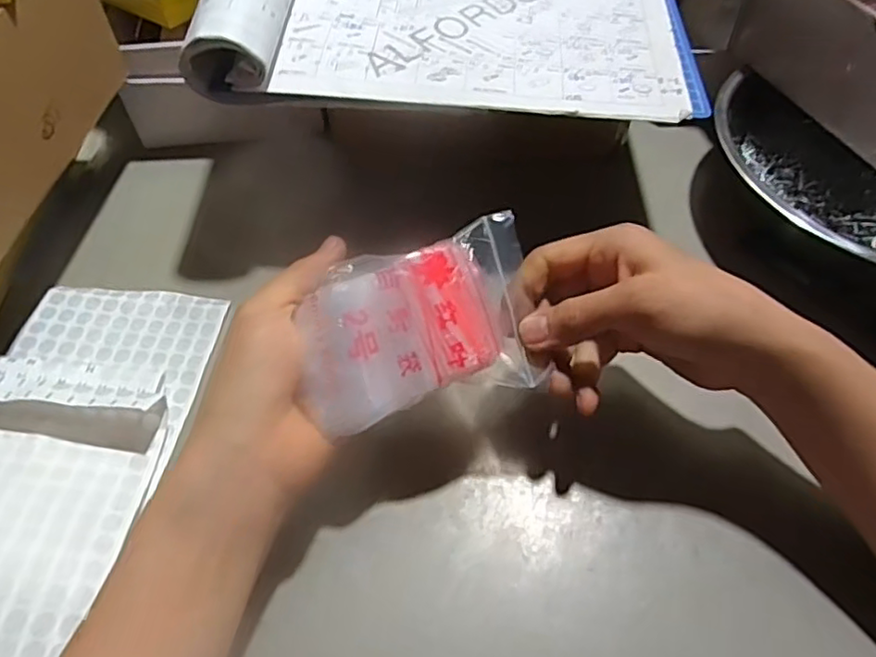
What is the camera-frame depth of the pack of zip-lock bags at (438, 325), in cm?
32.2
